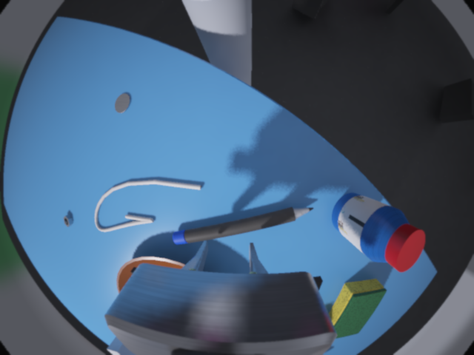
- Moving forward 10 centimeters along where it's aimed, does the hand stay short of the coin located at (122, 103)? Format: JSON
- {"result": false}
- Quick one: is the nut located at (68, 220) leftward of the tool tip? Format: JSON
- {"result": true}
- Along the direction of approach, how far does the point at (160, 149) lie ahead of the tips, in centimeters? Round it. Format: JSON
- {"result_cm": 4}
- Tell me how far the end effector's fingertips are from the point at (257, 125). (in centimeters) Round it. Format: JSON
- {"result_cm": 11}
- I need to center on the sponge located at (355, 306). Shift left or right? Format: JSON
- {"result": "right"}
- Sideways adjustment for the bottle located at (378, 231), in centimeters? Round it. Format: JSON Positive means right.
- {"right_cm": 10}
